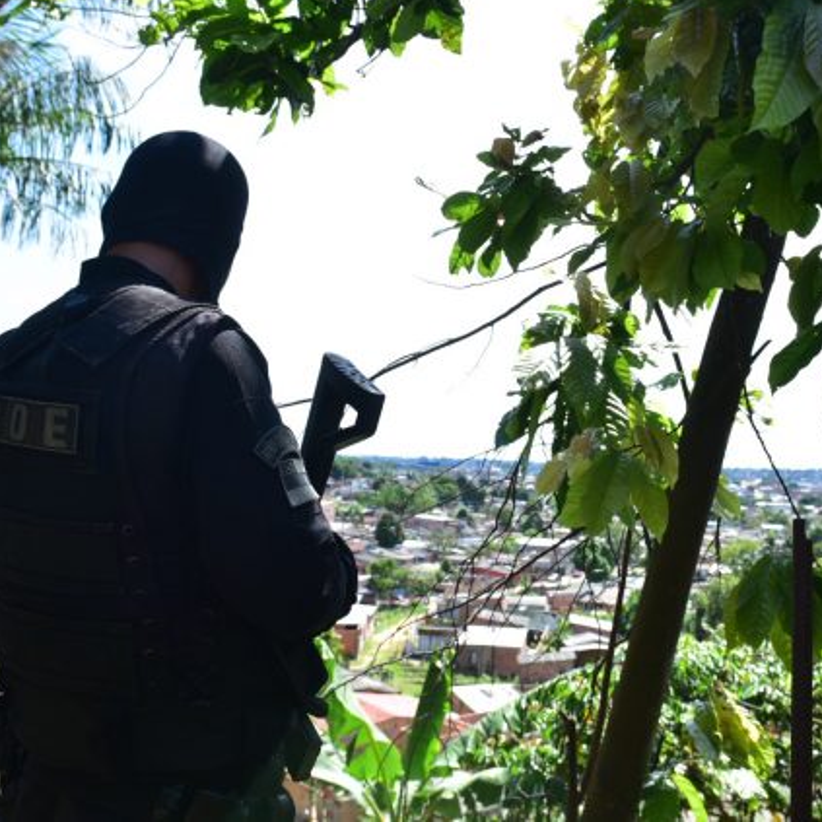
### Can I get the width of the black balaclava at (181, 203)?
Around 0.7ft.

### What is the depth value of the tactical vest at (111, 547)?
Around 5.9ft.

### Measure the straight-line distance from the black balaclava at (181, 203) to the tactical vest at (111, 547).
Around 1.7ft.

